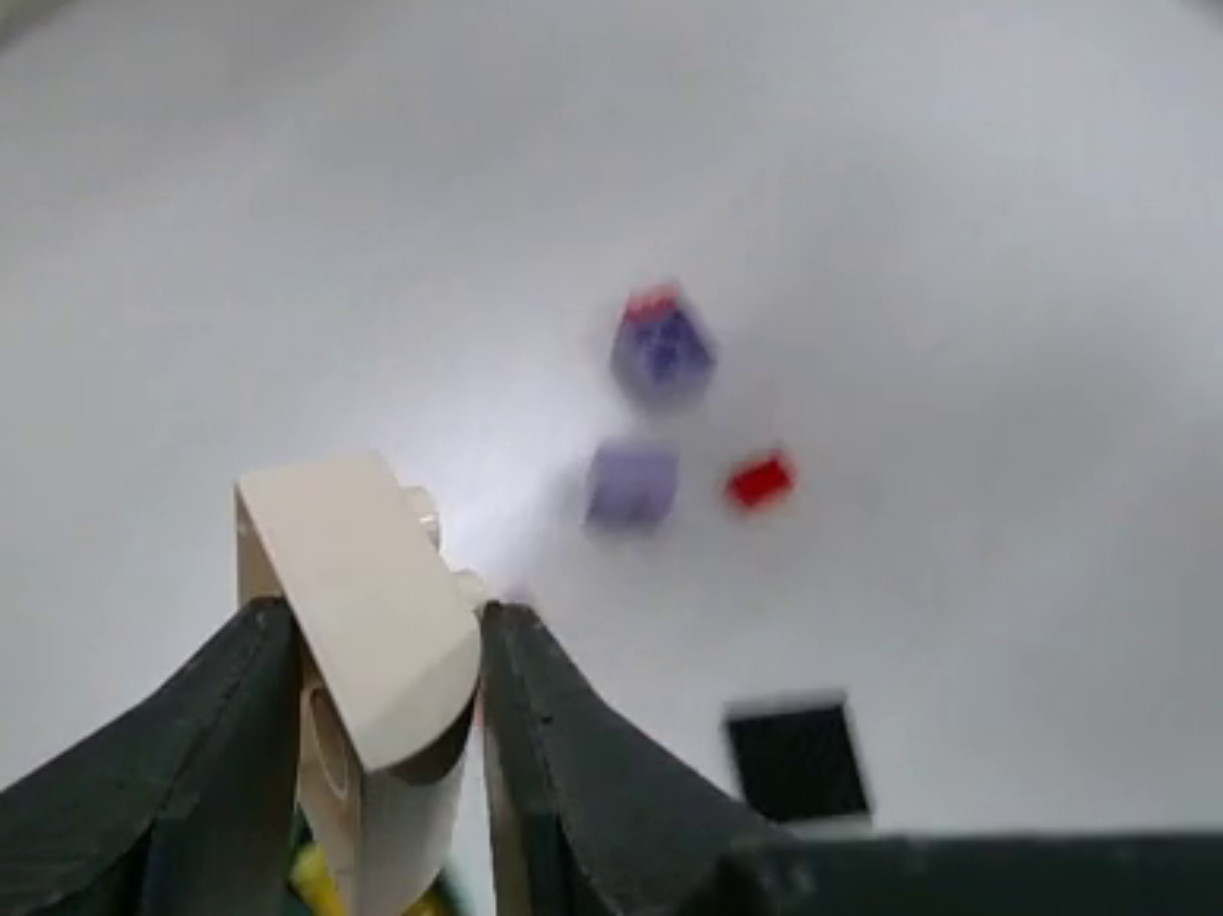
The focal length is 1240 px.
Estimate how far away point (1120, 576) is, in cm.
49.8
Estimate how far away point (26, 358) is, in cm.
52.6
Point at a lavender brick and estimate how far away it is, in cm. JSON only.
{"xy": [633, 475], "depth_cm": 47.6}
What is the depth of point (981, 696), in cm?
47.7
